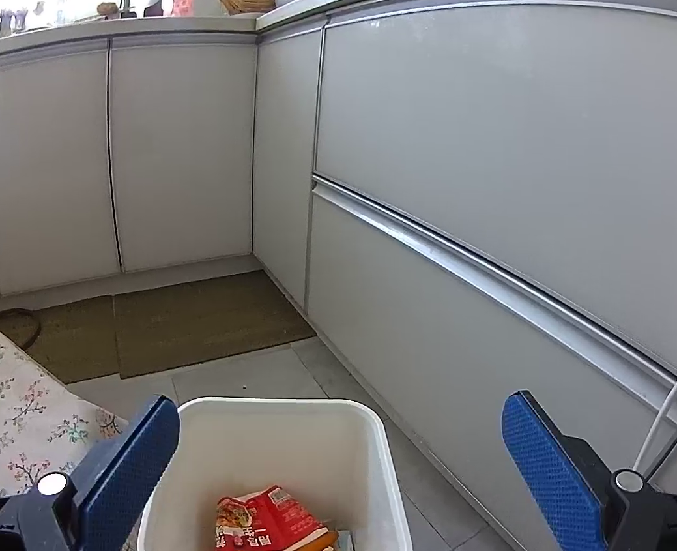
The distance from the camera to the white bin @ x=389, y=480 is 33 cm.
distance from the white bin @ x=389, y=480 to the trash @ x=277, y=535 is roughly 19 cm
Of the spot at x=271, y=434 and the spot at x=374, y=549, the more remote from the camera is the spot at x=271, y=434.
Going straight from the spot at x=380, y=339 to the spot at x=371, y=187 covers 24 cm.
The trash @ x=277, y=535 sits 41 cm from the camera.
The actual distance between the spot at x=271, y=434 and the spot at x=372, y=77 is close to 51 cm.
